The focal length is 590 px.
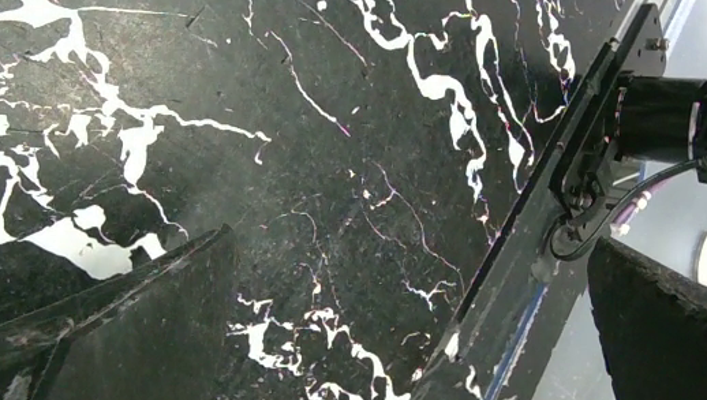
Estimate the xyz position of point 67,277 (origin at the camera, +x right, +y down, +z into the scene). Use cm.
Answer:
(-7.8, 2.1, 17.3)

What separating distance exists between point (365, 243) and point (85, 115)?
0.413 feet

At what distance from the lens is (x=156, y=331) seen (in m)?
0.111

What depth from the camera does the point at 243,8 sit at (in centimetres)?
19.6

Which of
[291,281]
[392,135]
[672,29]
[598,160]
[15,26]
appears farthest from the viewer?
[672,29]

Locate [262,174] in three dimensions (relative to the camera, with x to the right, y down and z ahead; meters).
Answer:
(-0.031, -0.009, 0.214)

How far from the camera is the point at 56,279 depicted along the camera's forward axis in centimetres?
17.1

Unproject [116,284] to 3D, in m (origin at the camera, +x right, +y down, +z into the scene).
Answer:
(-0.044, 0.016, 0.117)

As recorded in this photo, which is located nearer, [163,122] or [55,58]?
[55,58]

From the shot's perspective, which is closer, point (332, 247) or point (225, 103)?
point (225, 103)

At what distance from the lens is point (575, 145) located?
0.386 meters

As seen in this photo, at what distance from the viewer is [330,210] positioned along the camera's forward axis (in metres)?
0.240

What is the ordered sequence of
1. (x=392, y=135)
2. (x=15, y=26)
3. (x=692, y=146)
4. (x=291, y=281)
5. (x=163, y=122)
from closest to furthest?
(x=15, y=26), (x=163, y=122), (x=291, y=281), (x=392, y=135), (x=692, y=146)

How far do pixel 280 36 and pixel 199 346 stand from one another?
0.386 feet

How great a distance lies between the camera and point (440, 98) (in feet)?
0.912

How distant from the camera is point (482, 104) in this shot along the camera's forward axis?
0.304m

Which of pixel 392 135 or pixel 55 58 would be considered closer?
pixel 55 58

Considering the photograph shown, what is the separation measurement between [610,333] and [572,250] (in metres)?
0.292

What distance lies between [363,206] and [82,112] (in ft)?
0.388

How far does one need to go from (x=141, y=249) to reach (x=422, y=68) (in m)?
0.144

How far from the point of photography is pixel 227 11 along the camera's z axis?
0.193m

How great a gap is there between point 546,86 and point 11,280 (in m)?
0.293

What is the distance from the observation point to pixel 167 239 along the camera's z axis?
0.631 feet
